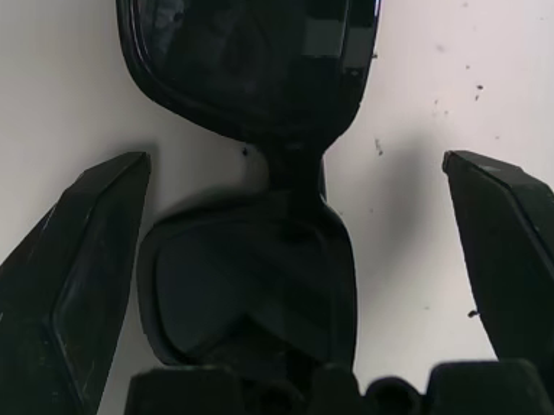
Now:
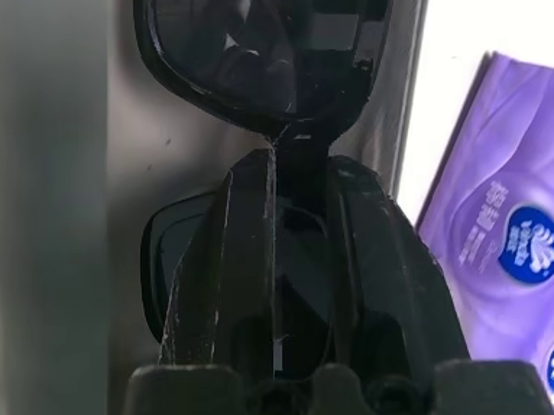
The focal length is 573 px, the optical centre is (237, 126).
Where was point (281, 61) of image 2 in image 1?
moved
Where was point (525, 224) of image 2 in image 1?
out of view
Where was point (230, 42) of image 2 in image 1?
moved
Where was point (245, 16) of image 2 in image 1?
moved
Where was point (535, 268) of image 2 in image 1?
out of view
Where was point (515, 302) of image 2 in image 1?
out of view
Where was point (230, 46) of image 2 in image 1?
moved
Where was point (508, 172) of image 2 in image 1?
out of view
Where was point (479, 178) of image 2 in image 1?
out of view
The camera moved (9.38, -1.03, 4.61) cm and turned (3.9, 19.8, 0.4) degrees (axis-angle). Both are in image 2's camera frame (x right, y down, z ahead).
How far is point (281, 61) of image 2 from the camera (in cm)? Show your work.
In image 1: it moved, so can't triangulate
Depth ~ 12.1 cm
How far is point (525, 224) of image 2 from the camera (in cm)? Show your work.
In image 1: out of view, so can't triangulate
Depth ~ 19.6 cm
